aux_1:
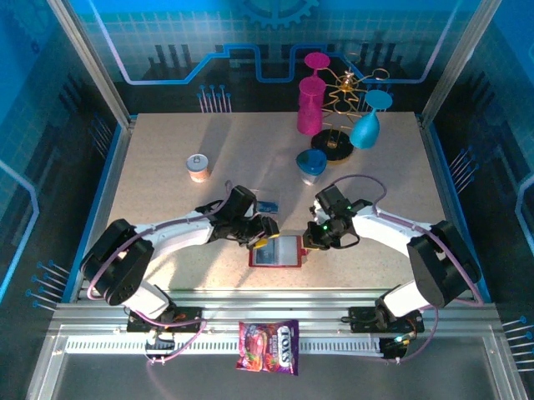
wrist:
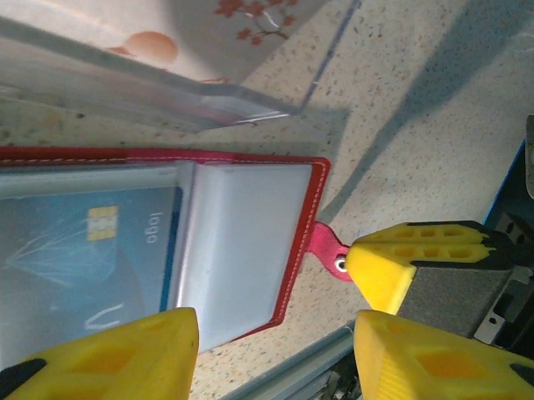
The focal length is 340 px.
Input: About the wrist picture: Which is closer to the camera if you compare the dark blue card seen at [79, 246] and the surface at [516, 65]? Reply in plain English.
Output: The nearer one is the dark blue card seen at [79, 246].
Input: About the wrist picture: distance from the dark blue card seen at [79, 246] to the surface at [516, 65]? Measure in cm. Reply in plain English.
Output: Looks like 40.7 cm.
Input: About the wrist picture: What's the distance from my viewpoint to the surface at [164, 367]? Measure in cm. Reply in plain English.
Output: Close to 6.8 cm.
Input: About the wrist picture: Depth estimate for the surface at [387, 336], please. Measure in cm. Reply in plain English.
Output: The camera is 7.2 cm from the surface at [387, 336].
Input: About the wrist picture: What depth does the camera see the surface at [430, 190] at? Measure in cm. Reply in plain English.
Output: I'd estimate 31.4 cm.
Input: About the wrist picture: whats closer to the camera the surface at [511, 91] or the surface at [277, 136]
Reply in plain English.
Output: The surface at [277, 136].
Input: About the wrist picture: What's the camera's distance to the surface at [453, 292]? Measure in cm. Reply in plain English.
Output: Looks like 14.1 cm.
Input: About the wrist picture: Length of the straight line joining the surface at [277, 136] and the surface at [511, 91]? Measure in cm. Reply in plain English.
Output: Roughly 33.5 cm in a straight line.
